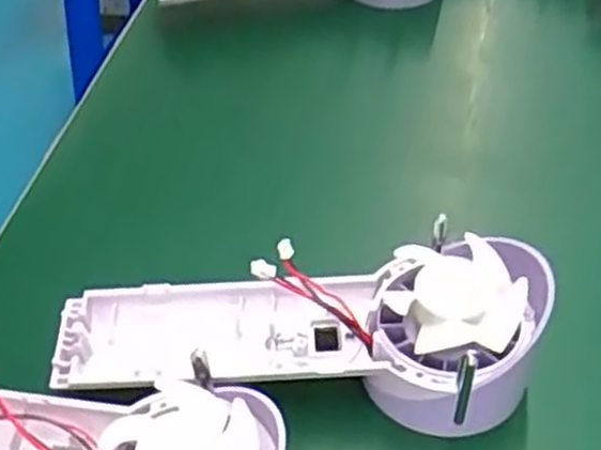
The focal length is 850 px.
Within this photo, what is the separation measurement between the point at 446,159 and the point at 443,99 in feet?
0.174

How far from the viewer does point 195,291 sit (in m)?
0.322

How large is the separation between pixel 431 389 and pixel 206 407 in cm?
7.7

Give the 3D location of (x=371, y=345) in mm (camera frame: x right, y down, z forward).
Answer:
(25, 43, 305)

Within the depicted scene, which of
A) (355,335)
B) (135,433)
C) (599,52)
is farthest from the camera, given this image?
(599,52)

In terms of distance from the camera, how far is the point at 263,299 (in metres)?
0.319

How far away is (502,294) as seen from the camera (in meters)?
0.290

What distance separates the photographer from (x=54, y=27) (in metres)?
1.920

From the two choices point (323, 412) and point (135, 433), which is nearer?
point (135, 433)

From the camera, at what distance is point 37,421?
11.07 inches

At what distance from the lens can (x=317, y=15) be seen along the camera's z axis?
1.660 ft

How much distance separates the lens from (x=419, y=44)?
0.483 m

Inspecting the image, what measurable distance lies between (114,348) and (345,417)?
0.298 feet

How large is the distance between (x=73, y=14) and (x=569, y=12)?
35.31 inches

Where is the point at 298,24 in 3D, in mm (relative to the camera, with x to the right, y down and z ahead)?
(-1, -119, 509)

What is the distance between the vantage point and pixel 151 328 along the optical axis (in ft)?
1.059

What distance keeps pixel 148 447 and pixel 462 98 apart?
0.863 ft

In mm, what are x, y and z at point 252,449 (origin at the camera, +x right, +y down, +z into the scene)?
(-15, 68, 257)

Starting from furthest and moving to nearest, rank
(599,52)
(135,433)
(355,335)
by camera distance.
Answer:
1. (599,52)
2. (355,335)
3. (135,433)

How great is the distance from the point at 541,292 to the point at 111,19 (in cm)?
146.5

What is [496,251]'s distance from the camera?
307 millimetres

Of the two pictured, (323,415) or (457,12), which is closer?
(323,415)
